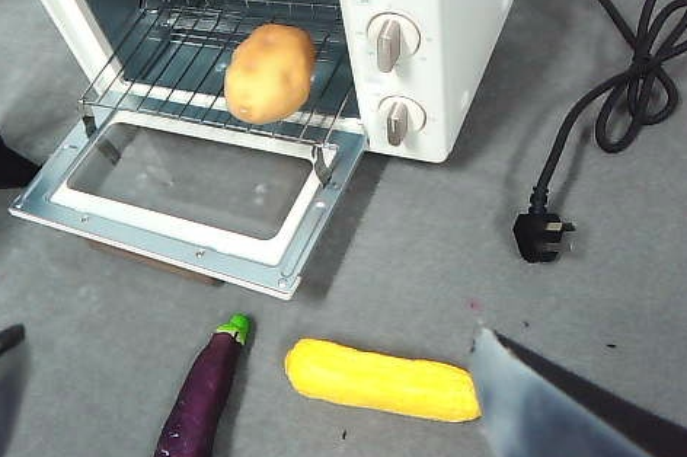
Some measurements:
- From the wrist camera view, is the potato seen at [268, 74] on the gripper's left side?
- No
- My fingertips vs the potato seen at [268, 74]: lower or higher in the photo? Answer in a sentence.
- In the photo, the fingertips appear lower than the potato seen at [268, 74].
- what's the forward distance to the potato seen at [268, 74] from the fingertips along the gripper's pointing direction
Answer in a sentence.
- For the fingertips to be even with the potato seen at [268, 74], the arm must advance 37 cm.
